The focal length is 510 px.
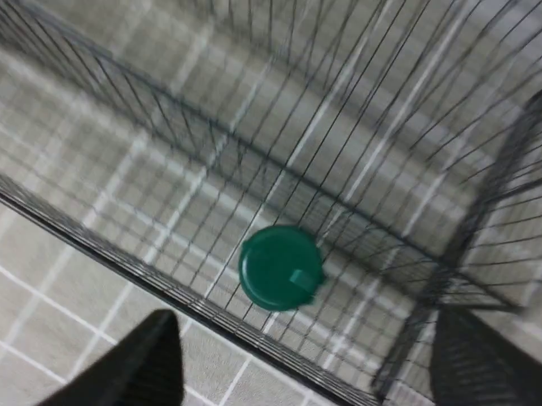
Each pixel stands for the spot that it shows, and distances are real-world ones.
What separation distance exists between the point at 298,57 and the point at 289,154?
66 mm

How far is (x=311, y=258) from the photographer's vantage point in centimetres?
23.8

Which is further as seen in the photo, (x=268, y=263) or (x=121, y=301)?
(x=121, y=301)

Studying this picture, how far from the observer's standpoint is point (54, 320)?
1.130 feet

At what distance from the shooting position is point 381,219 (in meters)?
0.348

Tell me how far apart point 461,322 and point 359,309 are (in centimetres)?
25.1

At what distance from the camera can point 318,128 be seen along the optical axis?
34.8 cm

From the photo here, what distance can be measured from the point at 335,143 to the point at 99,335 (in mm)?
204

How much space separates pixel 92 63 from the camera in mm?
350

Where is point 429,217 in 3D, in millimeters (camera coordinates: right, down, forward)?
(109, 10, 349)

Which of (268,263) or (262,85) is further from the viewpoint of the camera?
(262,85)

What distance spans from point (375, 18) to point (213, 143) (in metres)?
0.137

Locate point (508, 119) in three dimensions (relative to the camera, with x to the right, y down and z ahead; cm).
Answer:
(16.4, -5.7, 35.0)

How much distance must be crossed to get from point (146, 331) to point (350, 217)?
259 millimetres

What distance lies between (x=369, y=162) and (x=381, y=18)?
0.315 ft

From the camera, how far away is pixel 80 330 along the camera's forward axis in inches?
13.55

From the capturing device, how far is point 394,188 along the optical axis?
1.144ft

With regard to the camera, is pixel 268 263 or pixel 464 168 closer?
pixel 268 263

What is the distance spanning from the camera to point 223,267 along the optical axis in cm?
34.6

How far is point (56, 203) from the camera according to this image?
1.143 ft

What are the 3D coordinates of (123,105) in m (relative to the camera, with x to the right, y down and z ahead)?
(-0.099, -0.065, 0.350)
